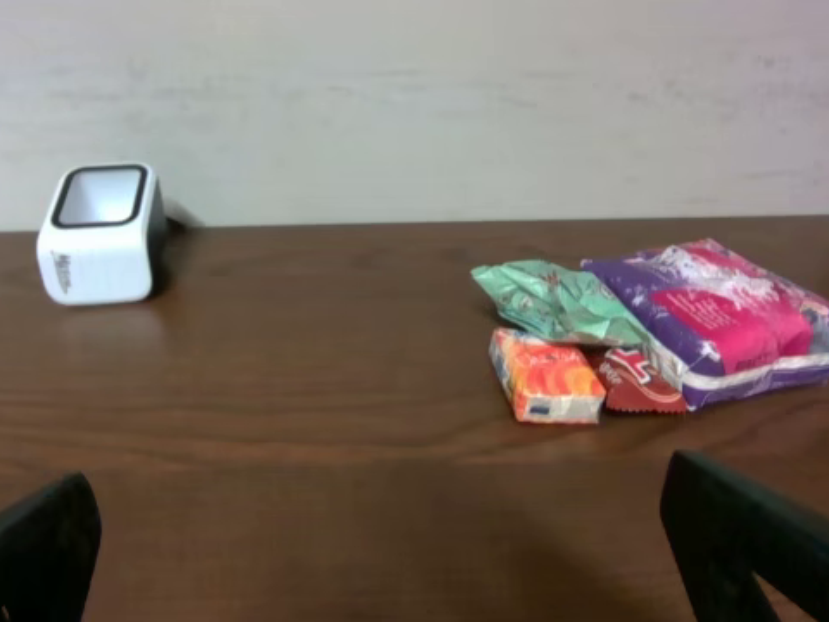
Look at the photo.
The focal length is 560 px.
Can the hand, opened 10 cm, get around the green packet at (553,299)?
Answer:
Yes.
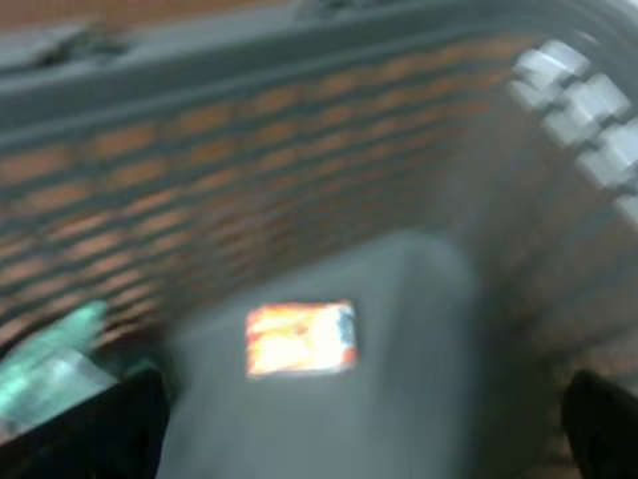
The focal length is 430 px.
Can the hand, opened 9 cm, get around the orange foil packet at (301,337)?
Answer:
Yes.
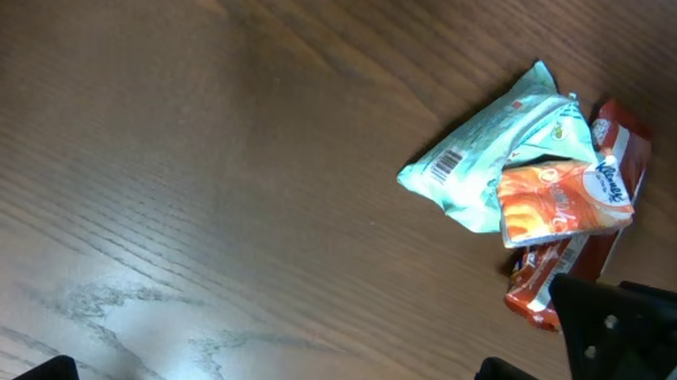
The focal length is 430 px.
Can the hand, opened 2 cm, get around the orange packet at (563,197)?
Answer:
No.
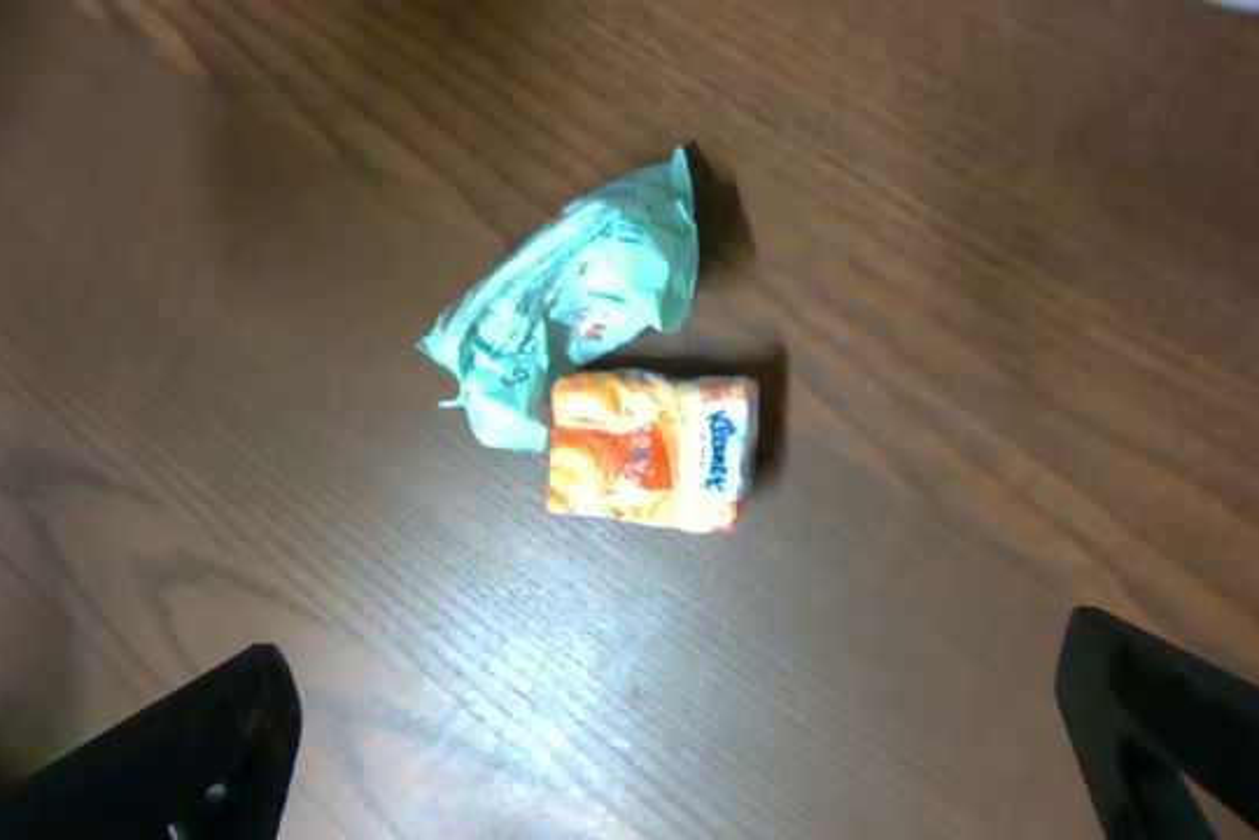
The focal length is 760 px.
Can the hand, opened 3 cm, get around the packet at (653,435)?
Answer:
No.
